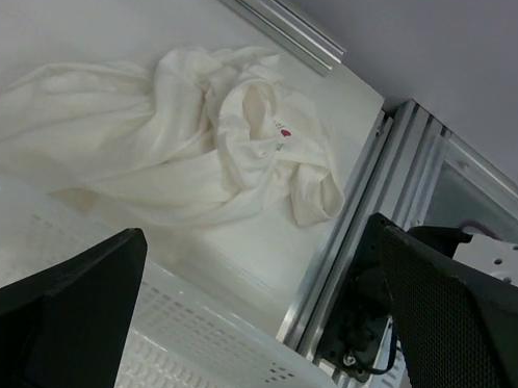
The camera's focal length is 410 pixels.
Question: Before grasping the smaller garment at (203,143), should you move the gripper right?
Answer: No.

Question: The smaller garment: how far in front of the fingers, along the direction the hand points?
Answer: 20.4 centimetres.

